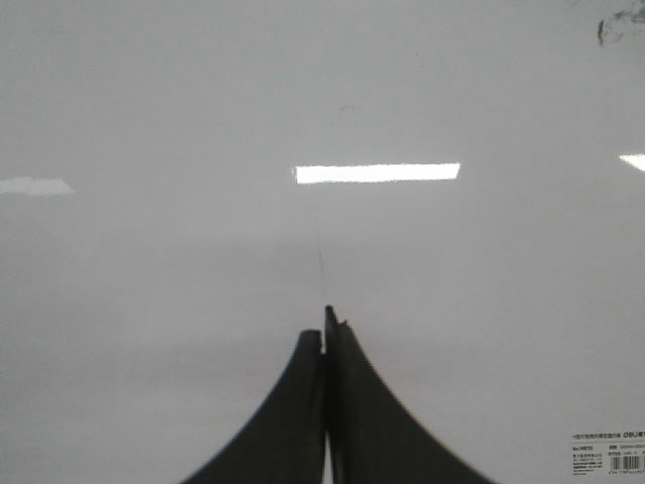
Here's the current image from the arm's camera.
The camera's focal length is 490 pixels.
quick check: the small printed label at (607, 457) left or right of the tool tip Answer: Right.
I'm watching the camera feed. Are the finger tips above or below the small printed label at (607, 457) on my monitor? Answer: Above.
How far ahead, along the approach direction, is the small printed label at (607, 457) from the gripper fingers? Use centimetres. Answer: 15.7 cm.
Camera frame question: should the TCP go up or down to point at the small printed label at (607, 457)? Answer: Down.
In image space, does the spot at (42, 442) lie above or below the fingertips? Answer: Below.
